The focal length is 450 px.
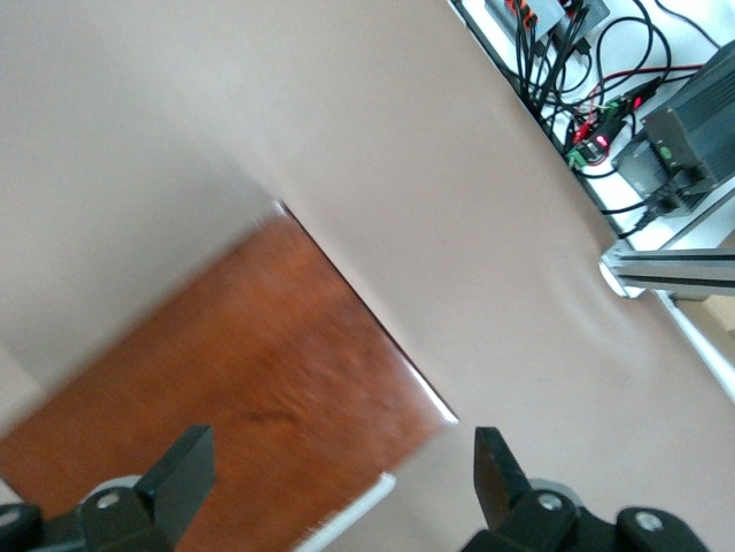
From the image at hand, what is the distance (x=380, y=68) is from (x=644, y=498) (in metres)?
0.74

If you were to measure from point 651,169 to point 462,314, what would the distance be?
0.32 m

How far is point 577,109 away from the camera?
62.3cm

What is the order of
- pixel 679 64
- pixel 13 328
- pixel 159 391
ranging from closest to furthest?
pixel 159 391 → pixel 13 328 → pixel 679 64

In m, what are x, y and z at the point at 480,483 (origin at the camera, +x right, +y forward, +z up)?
(0.035, 0.141, -0.064)

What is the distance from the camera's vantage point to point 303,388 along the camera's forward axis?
40.3 cm

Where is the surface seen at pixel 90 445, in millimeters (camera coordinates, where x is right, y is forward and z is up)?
(-248, 389, -145)

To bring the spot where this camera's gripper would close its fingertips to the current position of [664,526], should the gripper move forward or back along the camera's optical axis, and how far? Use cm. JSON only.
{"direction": "back", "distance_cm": 7.1}

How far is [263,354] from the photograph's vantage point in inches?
15.71

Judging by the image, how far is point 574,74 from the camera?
0.62 meters

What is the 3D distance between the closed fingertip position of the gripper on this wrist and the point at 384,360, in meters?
0.24

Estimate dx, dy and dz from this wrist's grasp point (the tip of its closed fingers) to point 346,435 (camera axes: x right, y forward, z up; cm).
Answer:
(-1.2, 24.4, -7.9)

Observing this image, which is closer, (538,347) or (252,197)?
(252,197)

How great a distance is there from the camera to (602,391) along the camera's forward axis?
0.66 meters

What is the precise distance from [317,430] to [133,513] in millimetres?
319

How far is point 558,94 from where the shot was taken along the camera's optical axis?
0.62m

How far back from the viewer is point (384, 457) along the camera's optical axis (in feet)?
1.35

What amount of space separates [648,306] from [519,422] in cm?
25.8

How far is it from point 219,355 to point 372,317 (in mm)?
141

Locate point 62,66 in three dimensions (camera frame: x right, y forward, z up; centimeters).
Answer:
(-40.0, 57.2, 27.8)

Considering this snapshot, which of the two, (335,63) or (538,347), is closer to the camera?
(335,63)

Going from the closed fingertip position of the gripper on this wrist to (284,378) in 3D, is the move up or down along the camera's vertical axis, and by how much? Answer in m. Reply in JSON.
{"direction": "down", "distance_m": 0.026}

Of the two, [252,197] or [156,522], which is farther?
[252,197]

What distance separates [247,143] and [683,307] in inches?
26.11

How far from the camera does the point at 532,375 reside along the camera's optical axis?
0.65m

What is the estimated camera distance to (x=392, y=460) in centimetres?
41.2

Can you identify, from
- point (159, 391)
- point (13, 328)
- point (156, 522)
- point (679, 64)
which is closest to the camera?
point (156, 522)
